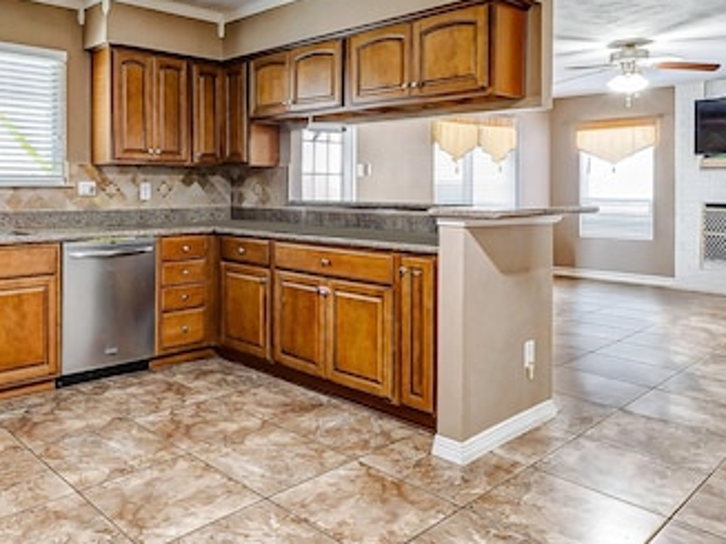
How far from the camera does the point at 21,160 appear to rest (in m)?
3.87

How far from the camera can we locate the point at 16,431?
3.00m

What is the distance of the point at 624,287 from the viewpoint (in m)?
8.00

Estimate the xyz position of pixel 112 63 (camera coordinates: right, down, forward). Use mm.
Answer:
(-1639, -1361, 3982)

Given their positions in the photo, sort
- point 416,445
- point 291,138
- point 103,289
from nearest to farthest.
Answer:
point 416,445 < point 103,289 < point 291,138

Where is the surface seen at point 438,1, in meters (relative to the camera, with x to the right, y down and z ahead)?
(0.37, -1.38, 3.29)

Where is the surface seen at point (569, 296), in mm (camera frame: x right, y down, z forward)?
(2070, 208, 7296)

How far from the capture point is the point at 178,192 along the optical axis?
187 inches

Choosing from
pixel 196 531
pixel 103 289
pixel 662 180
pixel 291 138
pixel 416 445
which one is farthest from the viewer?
pixel 662 180

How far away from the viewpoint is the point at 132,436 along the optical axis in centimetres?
304

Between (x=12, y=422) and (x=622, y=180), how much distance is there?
7350 millimetres

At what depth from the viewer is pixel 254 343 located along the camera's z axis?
4.09m

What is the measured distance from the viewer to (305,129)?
186 inches

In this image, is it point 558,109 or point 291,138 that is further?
point 558,109

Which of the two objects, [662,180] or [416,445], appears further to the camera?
[662,180]

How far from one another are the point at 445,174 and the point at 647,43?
2060mm

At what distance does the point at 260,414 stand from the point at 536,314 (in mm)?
1465

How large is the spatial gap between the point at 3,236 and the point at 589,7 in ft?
13.3

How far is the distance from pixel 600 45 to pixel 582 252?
3.44 meters

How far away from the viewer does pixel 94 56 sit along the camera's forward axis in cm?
408

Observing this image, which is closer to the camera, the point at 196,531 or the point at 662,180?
the point at 196,531

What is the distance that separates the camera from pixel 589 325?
19.3ft

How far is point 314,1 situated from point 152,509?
2998 mm
